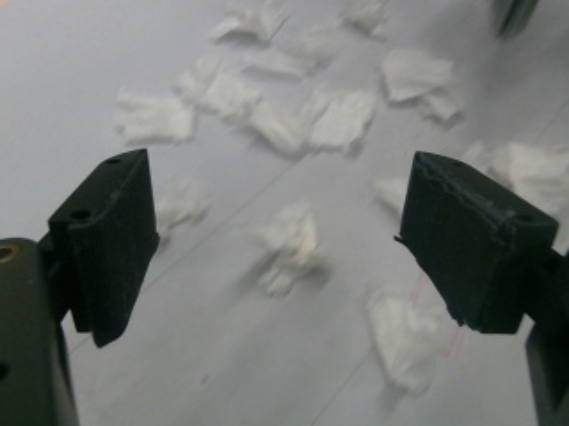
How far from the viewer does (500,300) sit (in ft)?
0.28

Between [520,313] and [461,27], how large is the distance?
276 millimetres

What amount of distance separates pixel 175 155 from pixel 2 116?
124mm

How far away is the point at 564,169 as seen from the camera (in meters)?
0.20

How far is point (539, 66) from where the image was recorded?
27.2 centimetres

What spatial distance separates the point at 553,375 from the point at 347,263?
0.12 m

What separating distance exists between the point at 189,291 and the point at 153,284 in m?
0.02

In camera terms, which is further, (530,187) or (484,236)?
(530,187)

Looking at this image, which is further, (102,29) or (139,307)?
(102,29)

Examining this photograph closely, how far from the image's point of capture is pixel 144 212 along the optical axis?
10.2 cm

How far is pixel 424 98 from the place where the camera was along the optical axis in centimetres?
24.3

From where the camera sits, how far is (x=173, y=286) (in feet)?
0.59

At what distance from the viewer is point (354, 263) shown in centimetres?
18.9

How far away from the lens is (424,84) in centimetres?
24.3

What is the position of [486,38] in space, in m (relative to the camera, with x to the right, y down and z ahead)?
(0.145, -0.127, 0.289)

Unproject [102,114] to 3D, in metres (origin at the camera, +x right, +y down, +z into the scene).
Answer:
(-0.117, -0.064, 0.240)

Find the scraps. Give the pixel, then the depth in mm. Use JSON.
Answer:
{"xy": [313, 114], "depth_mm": 231}

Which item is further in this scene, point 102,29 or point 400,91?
point 102,29
